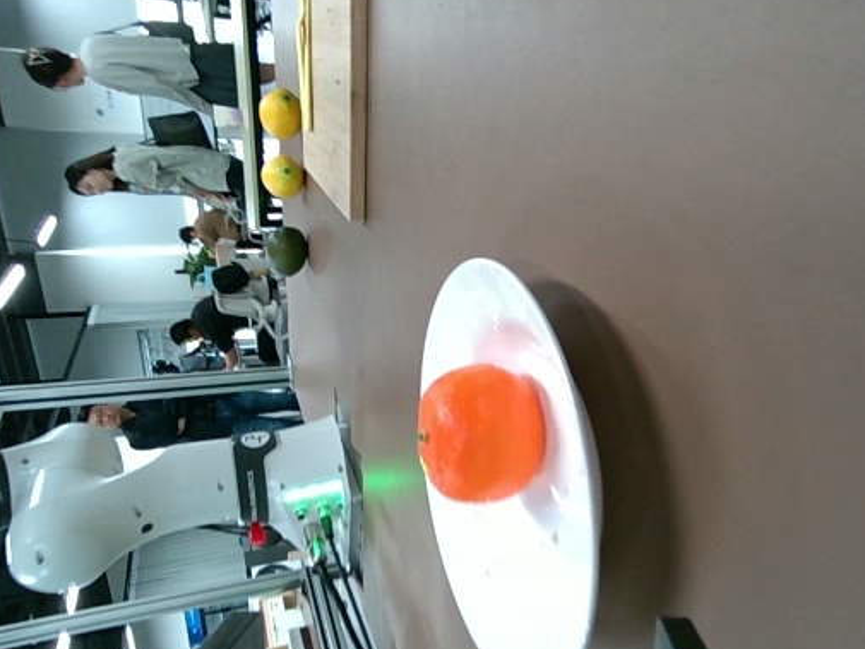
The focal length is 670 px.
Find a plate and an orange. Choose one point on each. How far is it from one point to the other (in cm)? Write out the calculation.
Plate: at (516, 619), depth: about 34.7 cm
Orange: at (480, 430), depth: about 31.7 cm
Gap across the image: about 10.2 cm
Depth gap = 34.7 - 31.7 = 3.0 cm
Straight-line distance = sqrt(gap across the image^2 + depth gap^2) = sqrt(10.2^2 + 3.0^2) = 10.6 cm
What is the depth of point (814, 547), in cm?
19.4
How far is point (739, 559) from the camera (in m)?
0.225
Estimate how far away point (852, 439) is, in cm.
17.9
